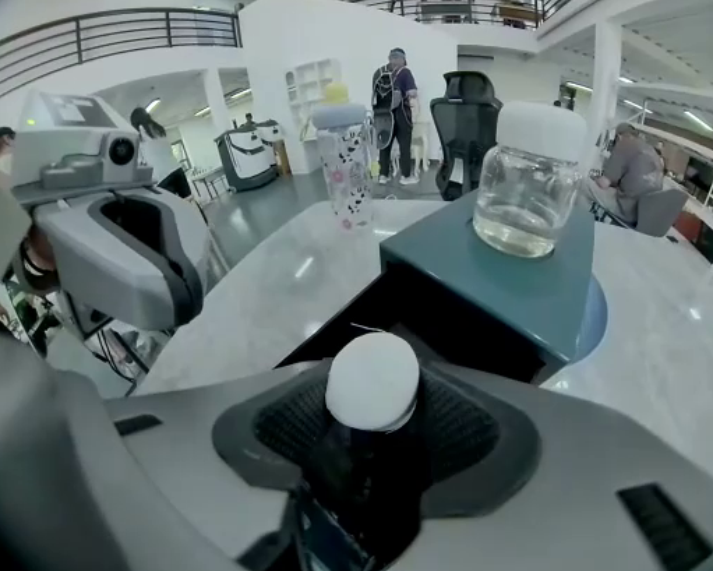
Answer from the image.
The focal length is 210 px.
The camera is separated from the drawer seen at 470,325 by 5.2 in.
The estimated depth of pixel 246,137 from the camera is 111.8 in.
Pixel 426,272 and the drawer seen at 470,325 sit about 1.9 in from each other.
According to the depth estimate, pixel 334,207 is 13.6 in from the camera.
